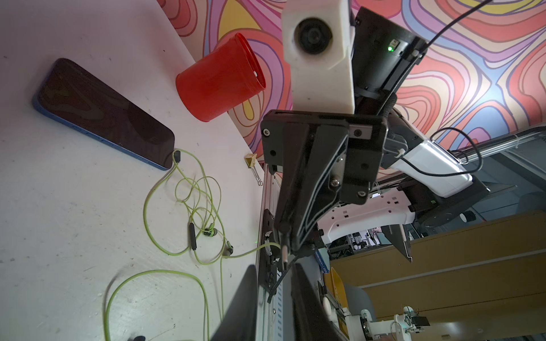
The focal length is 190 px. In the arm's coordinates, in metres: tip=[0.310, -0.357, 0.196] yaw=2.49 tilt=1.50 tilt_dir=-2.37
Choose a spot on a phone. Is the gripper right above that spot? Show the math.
Phone: pixel (100, 115)
Spot straight below the gripper: (62, 333)
Offset right in the picture ≈ -0.103 m, after correcting for the viewing angle (in raw pixels, the point is right of the landing spot)
Offset up in the picture ≈ 0.164 m
Picture right, in the arm's axes = (cos(yaw), sin(yaw)) = (cos(2.49), sin(2.49)) = (-0.795, 0.606)
Picture up, in the arm's axes = (-sin(yaw), cos(yaw)) = (-0.606, -0.795)
Move = offset right * picture right + offset up * picture up = -0.103 * (-0.795, 0.606) + 0.164 * (-0.606, -0.795) = (-0.017, -0.193) m
Target = tip + move = (0.310, -0.357) + (-0.017, -0.193) = (0.293, -0.550) m
Length of the move = sqrt((-0.017)^2 + (-0.193)^2) = 0.194 m
Lined up (within 0.02 m)? 0.194 >= 0.02, so no
